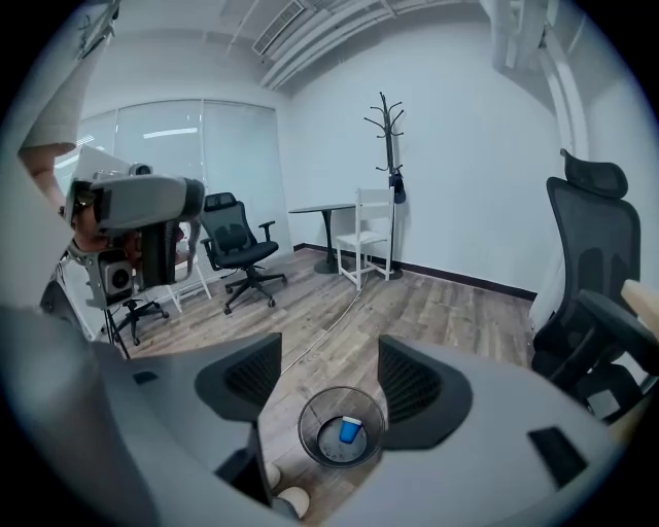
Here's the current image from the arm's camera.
How far from the coat rack at (389, 154) is the white chair at (366, 242)? No need to be exact. Write numbers in words.
Three feet
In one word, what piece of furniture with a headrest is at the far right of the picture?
Chair
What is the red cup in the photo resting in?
The cup is blue rather than red, and it is resting in a round mesh bin.
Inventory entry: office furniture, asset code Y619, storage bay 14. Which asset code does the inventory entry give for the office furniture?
Y619
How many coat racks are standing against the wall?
Just one
